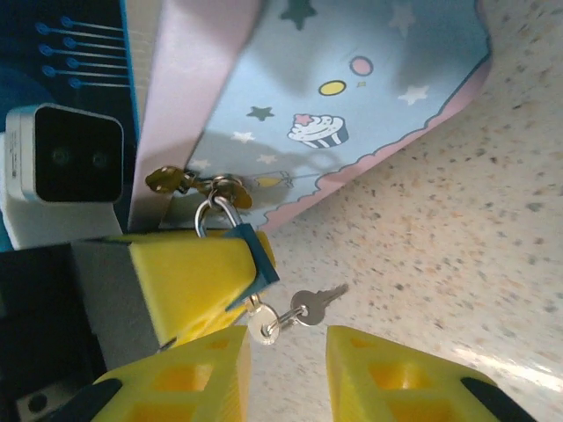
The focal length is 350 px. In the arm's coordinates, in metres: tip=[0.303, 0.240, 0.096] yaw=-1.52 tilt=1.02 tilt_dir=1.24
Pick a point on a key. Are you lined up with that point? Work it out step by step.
Key: at (261, 323)
Spot straight below the gripper: (463, 281)
Error right in the image ≈ -0.029 m
Error up in the image ≈ -0.008 m
Image right, in the arm's axes = (cos(yaw), sin(yaw)) = (cos(-1.52), sin(-1.52)) = (0.051, -0.999)
Image up, in the arm's axes = (-sin(yaw), cos(yaw)) = (0.999, 0.051)
Move = error right × image right + error up × image up = -0.029 × (0.051, -0.999) + (-0.008) × (0.999, 0.051) = (-0.009, 0.029) m
Target = tip + move = (0.303, 0.240) + (-0.009, 0.029) = (0.294, 0.269) m
Distance to move = √((-0.009)² + 0.029²) = 0.030 m
Lined up (within 0.02 m)? 0.030 ≥ 0.02, so no
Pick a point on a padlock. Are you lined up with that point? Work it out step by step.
Padlock: at (255, 256)
Spot straight below the gripper: (463, 281)
Error right in the image ≈ -0.031 m
Error up in the image ≈ 0.017 m
Image right, in the arm's axes = (cos(yaw), sin(yaw)) = (cos(-1.52), sin(-1.52)) = (0.051, -0.999)
Image up, in the arm's axes = (-sin(yaw), cos(yaw)) = (0.999, 0.051)
Move = error right × image right + error up × image up = -0.031 × (0.051, -0.999) + 0.017 × (0.999, 0.051) = (0.015, 0.032) m
Target = tip + move = (0.303, 0.240) + (0.015, 0.032) = (0.318, 0.272) m
Distance to move = √(0.015² + 0.032²) = 0.035 m
Lined up (within 0.02 m)? 0.035 ≥ 0.02, so no
